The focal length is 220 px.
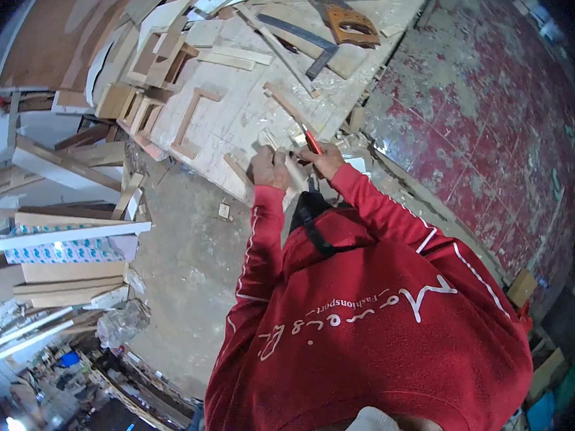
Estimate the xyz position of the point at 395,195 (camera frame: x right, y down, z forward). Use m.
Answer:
(0.629, -0.121, 1.175)

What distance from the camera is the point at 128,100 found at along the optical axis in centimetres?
53.5

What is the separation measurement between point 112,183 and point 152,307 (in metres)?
1.362

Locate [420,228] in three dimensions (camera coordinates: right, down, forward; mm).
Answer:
(219, 19, 319)

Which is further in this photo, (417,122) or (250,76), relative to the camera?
(417,122)

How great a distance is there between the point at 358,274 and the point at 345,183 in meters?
0.190

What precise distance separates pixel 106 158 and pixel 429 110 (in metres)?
2.512

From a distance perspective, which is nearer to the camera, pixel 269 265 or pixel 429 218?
pixel 269 265

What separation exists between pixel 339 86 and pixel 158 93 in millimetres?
566

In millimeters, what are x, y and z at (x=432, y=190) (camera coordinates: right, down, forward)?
(798, -143, 1024)

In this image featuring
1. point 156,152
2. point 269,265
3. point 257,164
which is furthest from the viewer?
point 156,152

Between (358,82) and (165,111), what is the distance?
562 millimetres

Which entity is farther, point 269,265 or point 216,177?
point 216,177

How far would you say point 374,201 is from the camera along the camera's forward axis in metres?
0.374

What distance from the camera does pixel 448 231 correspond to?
110.3cm

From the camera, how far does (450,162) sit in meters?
0.972

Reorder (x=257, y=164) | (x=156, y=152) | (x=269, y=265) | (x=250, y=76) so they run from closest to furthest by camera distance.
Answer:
1. (x=269, y=265)
2. (x=257, y=164)
3. (x=250, y=76)
4. (x=156, y=152)

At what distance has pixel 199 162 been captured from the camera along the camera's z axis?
1.921 feet

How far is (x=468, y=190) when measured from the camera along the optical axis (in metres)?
0.978

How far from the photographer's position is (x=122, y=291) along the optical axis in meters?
1.848

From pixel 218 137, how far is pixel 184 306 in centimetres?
177.4

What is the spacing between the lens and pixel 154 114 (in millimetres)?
556

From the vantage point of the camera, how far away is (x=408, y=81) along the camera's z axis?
2.917 feet
